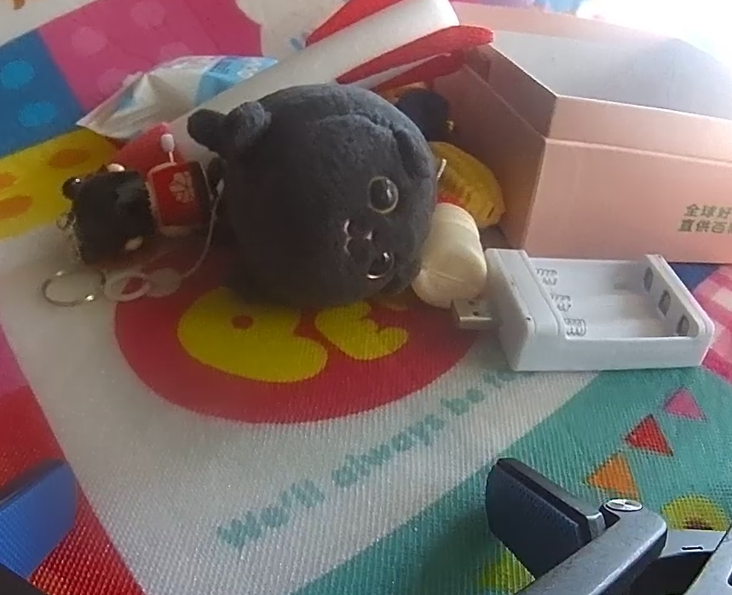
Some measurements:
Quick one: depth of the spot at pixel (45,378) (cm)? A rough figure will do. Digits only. 17
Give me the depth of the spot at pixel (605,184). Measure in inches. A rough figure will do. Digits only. 9
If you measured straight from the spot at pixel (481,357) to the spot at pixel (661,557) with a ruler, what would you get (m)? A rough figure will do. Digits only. 0.11
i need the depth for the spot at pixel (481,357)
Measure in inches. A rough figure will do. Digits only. 8
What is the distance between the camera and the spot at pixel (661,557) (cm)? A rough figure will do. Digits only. 9
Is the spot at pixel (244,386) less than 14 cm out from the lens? no
